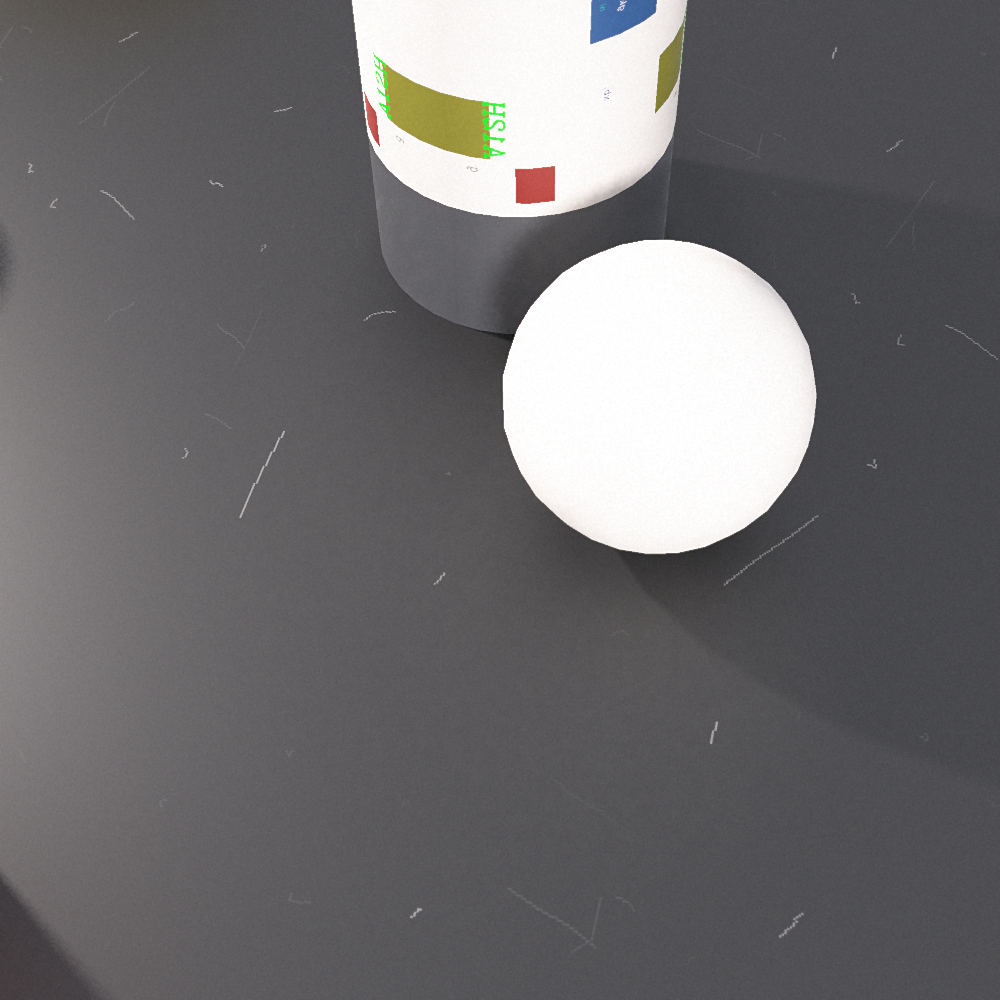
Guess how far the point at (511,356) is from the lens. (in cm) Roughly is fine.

31 cm

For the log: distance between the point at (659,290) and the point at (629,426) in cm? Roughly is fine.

3 cm

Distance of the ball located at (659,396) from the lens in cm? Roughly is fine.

29 cm

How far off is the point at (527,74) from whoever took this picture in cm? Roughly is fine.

31 cm

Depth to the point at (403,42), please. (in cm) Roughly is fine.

32 cm

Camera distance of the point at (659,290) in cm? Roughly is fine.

30 cm

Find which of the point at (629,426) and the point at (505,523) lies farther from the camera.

the point at (505,523)

